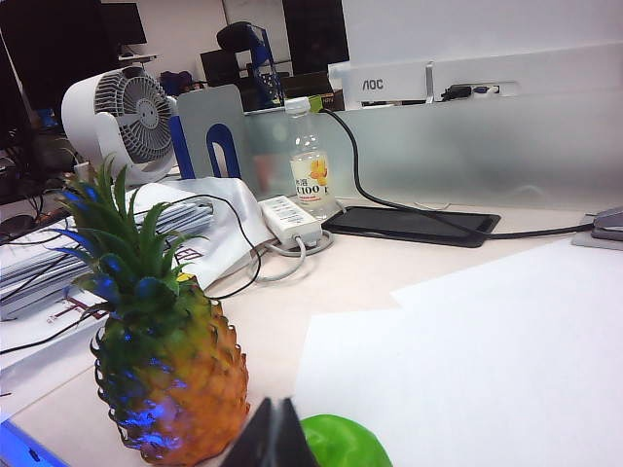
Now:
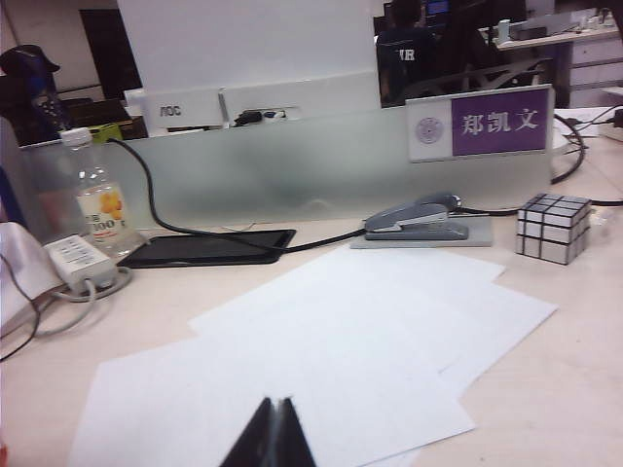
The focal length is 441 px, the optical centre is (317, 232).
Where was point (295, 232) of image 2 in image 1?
[499, 218]
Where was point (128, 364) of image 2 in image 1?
[337, 320]
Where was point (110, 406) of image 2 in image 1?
[325, 355]
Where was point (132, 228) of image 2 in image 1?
[333, 195]
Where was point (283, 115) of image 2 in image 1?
[497, 90]
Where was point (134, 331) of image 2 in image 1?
[340, 291]
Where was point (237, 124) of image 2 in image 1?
[443, 98]
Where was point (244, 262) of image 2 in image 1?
[444, 242]
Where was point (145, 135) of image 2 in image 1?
[343, 108]
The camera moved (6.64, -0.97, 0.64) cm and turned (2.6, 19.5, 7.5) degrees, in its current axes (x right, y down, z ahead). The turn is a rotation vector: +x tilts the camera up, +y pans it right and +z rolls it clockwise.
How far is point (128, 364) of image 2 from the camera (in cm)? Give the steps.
In image 1: (337, 320)
Lens distortion: small
Corrected for the turn = (337, 320) rotated by (-2.6, -19.5, -7.5) degrees = (196, 352)
Parallax in x = 196 - 128 = 68 px
Pixels from centre = 196 - 317 = -121 px
Depth = (focal length × move right - pixels from centre × move ahead) / parallax = (441 × 6.64 - (-121) × 0.64) / 68 = (2928.24 - (-77.44)) / 68 = 3005.68 / 68 = 44.2 cm
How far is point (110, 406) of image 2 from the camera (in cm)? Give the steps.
In image 1: (325, 355)
Lens distortion: small
Corrected for the turn = (325, 355) rotated by (-2.6, -19.5, -7.5) degrees = (188, 391)
Parallax in x = 188 - 110 = 78 px
Pixels from centre = 188 - 317 = -129 px
Depth = (focal length × move right - pixels from centre × move ahead) / parallax = (441 × 6.64 - (-129) × 0.64) / 78 = (2928.24 - (-82.56)) / 78 = 3010.8 / 78 = 38.6 cm
